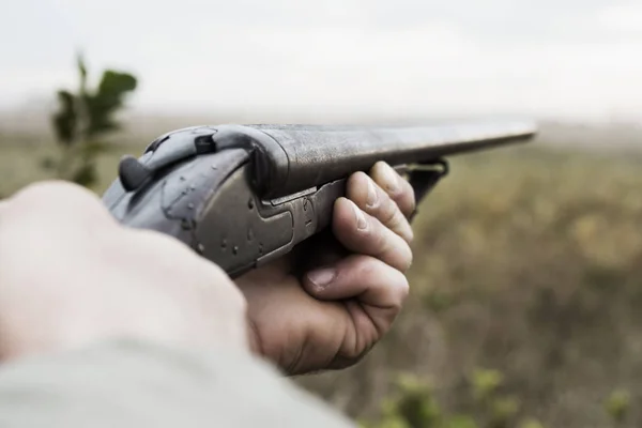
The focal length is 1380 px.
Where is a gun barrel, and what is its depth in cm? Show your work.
Pixel: (373, 147)
Opposite edges: (281, 164), (536, 130)
Apparent size = √((536 − 281)² + (164 − 130)²) = 257 px
Real size ≈ 17.0 cm
Distance from the camera = focal length × real size ÷ apparent size = 1380 × 17.0 ÷ 257 = 91.3 cm
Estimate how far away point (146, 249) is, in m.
0.586
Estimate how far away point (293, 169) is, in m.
0.771
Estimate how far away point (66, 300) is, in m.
0.551
